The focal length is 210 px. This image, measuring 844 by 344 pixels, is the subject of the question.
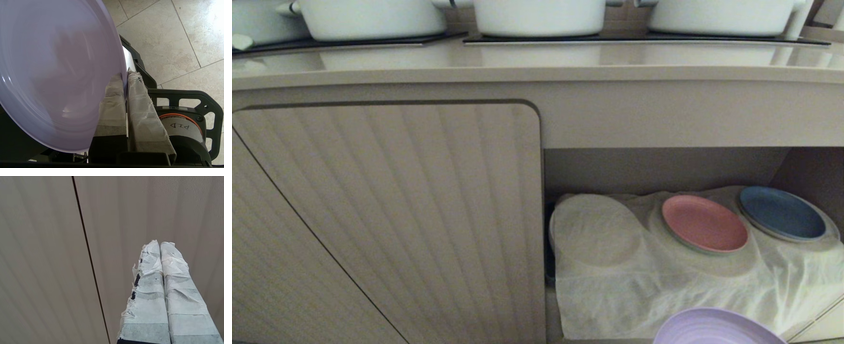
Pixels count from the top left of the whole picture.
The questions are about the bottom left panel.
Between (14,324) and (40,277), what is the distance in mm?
240

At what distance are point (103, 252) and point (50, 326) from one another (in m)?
0.330

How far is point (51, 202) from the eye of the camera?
34.7 centimetres

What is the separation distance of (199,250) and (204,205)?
90 millimetres

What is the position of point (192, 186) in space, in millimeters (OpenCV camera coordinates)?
(117, -107, 295)

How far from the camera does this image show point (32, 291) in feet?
1.682

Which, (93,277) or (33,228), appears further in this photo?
(93,277)

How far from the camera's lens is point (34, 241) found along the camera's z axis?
407mm

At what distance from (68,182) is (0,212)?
136 millimetres

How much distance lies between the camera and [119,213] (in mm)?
342

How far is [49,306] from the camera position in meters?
0.548

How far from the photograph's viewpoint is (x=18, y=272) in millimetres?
476

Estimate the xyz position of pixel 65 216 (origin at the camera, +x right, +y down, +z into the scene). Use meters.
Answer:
(-0.074, -0.071, 0.361)

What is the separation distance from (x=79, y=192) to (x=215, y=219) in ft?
0.715

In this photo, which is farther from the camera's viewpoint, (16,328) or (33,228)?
(16,328)

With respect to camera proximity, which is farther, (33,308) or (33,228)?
(33,308)

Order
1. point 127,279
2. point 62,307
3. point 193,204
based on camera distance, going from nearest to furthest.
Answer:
point 193,204 < point 127,279 < point 62,307

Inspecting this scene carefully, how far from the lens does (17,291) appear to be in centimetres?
52.1

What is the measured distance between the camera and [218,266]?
38.6 cm

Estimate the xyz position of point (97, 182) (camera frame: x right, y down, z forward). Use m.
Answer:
(-0.020, -0.112, 0.314)

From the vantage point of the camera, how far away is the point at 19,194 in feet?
1.136

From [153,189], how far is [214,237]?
0.137 m

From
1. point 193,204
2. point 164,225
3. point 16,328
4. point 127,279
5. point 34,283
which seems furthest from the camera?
point 16,328
